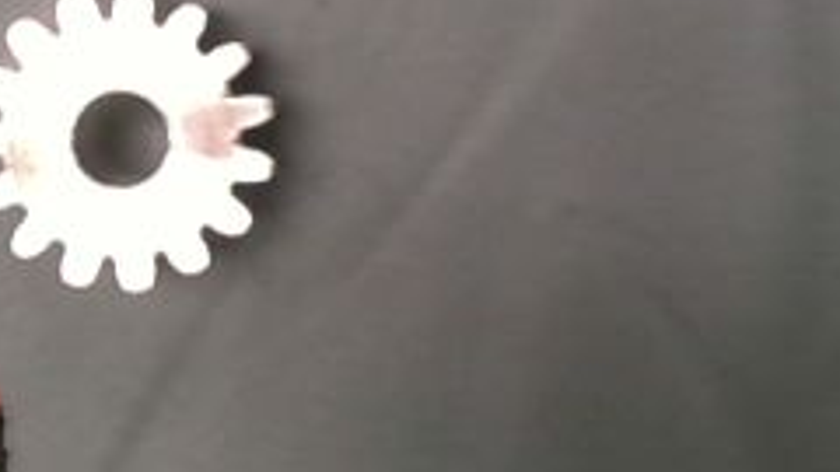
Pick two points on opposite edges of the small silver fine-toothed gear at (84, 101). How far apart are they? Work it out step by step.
Actual span ≈ 4.8 cm
Opposite edges: (14, 24), (205, 233)
Apparent span = √((205 - 14)² + (233 - 24)²) = 283 px
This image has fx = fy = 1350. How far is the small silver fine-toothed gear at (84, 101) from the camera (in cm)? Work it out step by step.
Distance from the camera = focal length × actual span / apparent span = 1350 × 4.8 / 283 = 22.9 cm
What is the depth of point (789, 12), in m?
0.262
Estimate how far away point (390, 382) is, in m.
0.260
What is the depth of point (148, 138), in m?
0.239
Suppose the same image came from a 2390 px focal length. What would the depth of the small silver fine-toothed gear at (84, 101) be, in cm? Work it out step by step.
Distance from the camera = focal length × actual span / apparent span = 2390 × 4.8 / 283 = 40.5 cm
